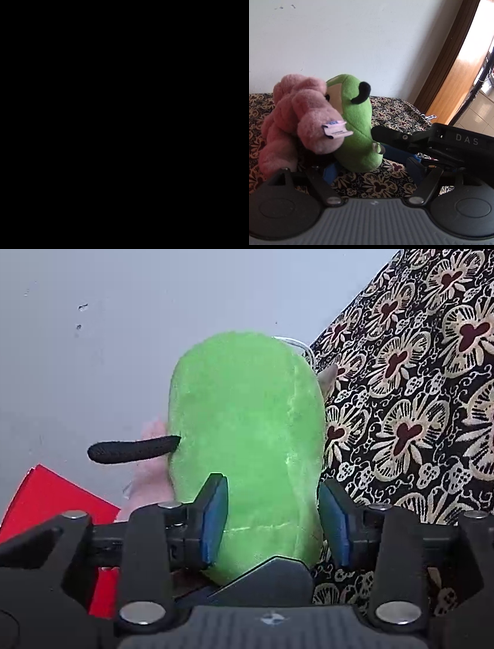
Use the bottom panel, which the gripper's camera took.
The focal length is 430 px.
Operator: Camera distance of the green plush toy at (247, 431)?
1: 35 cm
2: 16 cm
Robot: 2
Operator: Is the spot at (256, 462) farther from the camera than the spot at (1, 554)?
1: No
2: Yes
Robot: 2
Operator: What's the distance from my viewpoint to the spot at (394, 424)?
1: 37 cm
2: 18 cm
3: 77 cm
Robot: 2
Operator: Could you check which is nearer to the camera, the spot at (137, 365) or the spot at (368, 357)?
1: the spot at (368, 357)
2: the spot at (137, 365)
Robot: 1
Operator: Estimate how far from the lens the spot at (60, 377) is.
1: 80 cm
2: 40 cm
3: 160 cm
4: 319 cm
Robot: 2
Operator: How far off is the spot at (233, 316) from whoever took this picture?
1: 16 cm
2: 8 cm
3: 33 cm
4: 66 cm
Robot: 3
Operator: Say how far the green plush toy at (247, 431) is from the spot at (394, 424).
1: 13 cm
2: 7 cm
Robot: 2
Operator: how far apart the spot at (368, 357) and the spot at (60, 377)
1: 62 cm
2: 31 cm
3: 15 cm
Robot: 2
